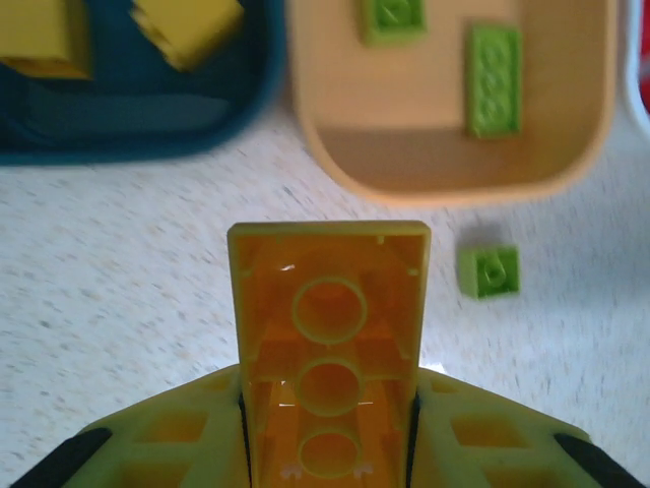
Q1. How wide do my fingers need to spread to hold the small green square brick @ [489, 271] in inches? Just the number.
A1. 1.4

Q2. In the actual world, the small green square brick @ [489, 271] is how far from the long green brick @ [495, 60] in inches? Just the number.
A2. 5.2

Q3. Of the long green brick @ [495, 60] and the yellow brick @ [186, 29], which lies nearer to the camera?
A3. yellow brick

Q4. Planning a pinch grasp: is the long green brick @ [495, 60] narrower than the 0.6 in finger gap? Write 1 for yes and 0 for no.
A4. 0

Q5. How far away from the viewer does the small green square brick @ [489, 271] sit in inches? Just the number.
A5. 9.7

Q6. Looking at this picture, how long is the long green brick @ [495, 60] in inches? Just the number.
A6. 2.6

